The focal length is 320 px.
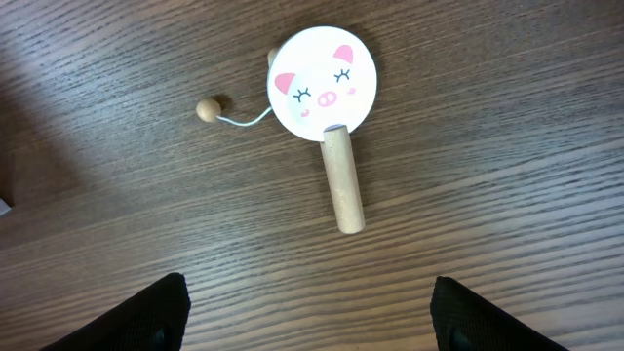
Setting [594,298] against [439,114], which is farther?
[594,298]

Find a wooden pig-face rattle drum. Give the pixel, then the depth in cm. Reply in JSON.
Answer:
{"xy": [322, 83], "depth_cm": 14.1}

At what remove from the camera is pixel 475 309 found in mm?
71

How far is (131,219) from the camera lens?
0.193 meters

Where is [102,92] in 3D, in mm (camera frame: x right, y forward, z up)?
(-108, 164, 43)

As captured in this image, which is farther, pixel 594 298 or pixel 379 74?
pixel 594 298

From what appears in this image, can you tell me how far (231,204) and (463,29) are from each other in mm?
148

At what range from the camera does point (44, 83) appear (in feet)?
0.539

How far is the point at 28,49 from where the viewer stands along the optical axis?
158 mm

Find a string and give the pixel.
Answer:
(248, 124)

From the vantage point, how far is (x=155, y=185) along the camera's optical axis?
183mm

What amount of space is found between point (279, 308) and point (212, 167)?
10.6 centimetres

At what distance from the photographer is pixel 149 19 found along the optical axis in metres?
0.150

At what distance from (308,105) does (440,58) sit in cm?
6.6

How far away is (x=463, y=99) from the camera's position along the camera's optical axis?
0.506 ft

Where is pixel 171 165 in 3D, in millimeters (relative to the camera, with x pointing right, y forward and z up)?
(-78, 177, 5)

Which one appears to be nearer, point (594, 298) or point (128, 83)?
point (128, 83)

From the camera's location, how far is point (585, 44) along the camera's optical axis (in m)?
0.142

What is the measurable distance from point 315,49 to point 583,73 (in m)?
0.126
